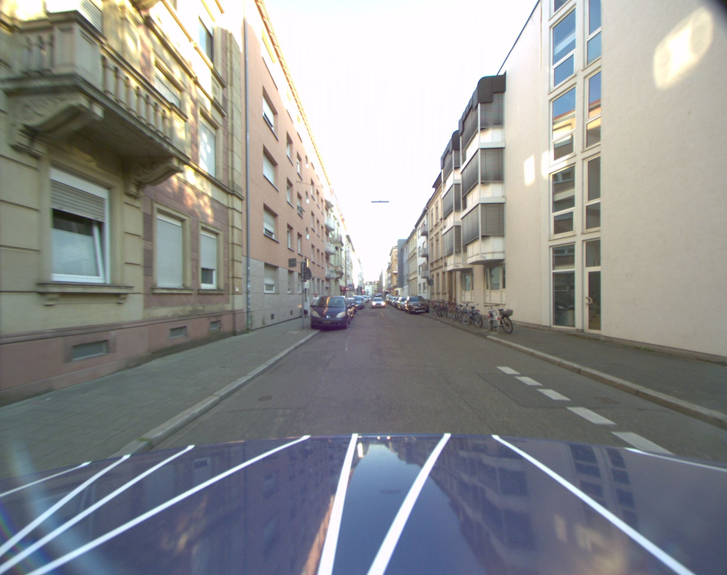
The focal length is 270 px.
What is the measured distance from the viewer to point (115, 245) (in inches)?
202

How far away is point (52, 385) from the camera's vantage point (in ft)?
13.0

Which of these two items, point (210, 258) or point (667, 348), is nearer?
point (667, 348)

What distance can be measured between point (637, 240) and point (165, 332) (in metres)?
12.1

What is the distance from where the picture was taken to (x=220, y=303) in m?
8.95

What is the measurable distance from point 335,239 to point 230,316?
2824 centimetres

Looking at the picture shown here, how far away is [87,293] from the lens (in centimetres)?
463

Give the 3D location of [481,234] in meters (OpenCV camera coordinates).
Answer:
(6.05, -2.69, 14.41)

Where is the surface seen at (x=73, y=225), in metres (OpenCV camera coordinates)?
(-5.99, -1.27, 5.47)

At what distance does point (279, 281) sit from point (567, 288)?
13.7 meters

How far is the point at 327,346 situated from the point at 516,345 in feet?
20.4

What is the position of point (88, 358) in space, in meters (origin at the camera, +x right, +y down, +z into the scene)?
(-4.94, 1.27, 4.68)

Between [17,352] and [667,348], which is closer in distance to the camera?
[17,352]

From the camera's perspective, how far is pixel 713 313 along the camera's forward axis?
18.7ft

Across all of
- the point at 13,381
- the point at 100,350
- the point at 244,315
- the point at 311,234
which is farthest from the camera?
the point at 311,234

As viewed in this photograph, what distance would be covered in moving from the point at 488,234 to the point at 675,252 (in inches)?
324

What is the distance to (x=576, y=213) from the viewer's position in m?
10.2

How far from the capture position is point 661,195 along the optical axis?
22.3ft

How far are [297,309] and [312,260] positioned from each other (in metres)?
6.50

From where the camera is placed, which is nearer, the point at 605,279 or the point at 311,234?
the point at 605,279

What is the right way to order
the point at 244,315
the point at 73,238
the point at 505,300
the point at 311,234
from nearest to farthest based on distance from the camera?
the point at 73,238
the point at 244,315
the point at 505,300
the point at 311,234

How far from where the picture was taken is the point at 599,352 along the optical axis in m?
7.71

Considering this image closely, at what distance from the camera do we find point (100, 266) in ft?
16.3
